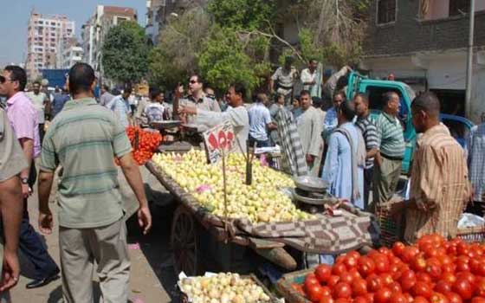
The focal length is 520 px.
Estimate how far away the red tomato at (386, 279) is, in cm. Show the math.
Edge pixels: (383, 273), (389, 285)
Physical size ≈ 8.1 cm
Apparent size = √((389 - 383)² + (285 - 273)²) = 13 px
Distance from the camera = focal length × physical size / apparent size = 520 × 8.1 / 13 = 324.0 cm
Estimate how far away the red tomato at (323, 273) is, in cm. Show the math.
Edge pixels: (322, 264), (322, 282)
Physical size ≈ 12.0 cm
Apparent size = 282 - 264 = 18 px
Distance from the camera = focal length × physical size / apparent size = 520 × 12.0 / 18 = 346.7 cm
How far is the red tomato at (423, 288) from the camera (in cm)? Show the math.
Edge pixels: (411, 289), (432, 289)
Physical size ≈ 11.8 cm
Apparent size = 432 - 411 = 21 px
Distance from the camera = focal length × physical size / apparent size = 520 × 11.8 / 21 = 292.2 cm
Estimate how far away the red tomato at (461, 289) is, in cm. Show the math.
Edge pixels: (455, 281), (471, 297)
Physical size ≈ 12.9 cm
Apparent size = √((471 - 455)² + (297 - 281)²) = 23 px
Distance from the camera = focal length × physical size / apparent size = 520 × 12.9 / 23 = 291.7 cm
